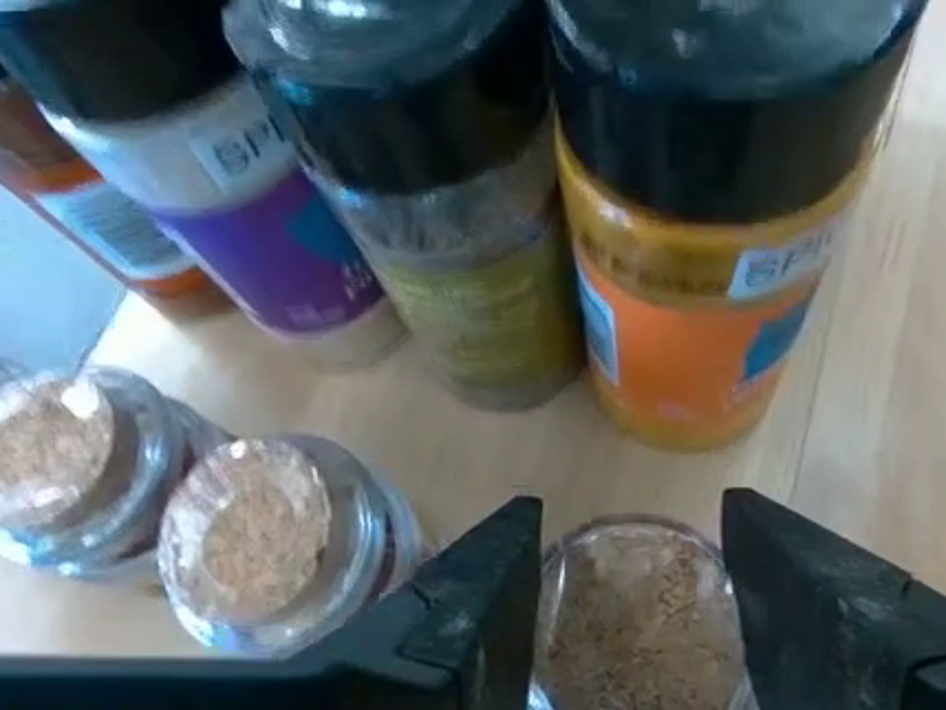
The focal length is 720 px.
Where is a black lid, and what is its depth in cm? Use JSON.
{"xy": [724, 89], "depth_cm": 7.5}
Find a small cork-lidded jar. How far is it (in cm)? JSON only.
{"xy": [294, 536], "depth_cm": 11.4}
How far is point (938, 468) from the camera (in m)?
0.208
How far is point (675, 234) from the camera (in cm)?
9.5
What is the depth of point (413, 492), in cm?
17.5
